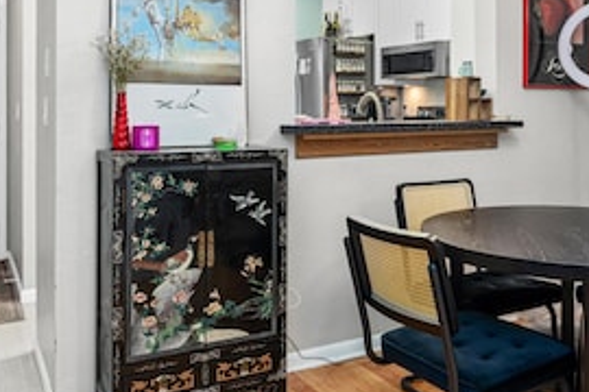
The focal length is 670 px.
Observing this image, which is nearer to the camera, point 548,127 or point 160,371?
point 160,371

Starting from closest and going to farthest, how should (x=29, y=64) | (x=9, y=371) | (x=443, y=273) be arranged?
1. (x=443, y=273)
2. (x=9, y=371)
3. (x=29, y=64)

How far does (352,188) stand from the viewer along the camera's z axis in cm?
330

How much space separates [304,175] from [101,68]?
3.34 feet

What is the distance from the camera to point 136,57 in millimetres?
2722

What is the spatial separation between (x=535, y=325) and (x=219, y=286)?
1.93 meters

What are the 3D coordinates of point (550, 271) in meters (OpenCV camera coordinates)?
(0.72, 0.21, 1.85)

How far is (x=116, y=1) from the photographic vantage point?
2.69 m

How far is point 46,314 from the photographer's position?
3.07 metres

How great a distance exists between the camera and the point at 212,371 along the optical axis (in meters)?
2.70

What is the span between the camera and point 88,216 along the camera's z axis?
2.77 metres

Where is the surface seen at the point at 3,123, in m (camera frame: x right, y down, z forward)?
(-2.22, -0.59, 5.37)

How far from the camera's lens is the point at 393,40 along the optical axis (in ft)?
17.9

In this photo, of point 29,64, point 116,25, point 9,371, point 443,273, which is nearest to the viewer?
point 443,273

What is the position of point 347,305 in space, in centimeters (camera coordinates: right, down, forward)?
(27, 52, 335)

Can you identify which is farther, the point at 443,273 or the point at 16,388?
the point at 16,388

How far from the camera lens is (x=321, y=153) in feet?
10.5

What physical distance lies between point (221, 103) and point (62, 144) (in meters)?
0.65

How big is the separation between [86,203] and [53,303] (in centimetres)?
42

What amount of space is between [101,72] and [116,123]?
0.83 feet

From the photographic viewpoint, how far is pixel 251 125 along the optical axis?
302 cm

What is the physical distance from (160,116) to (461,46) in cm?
260

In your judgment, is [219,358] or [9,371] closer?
[219,358]
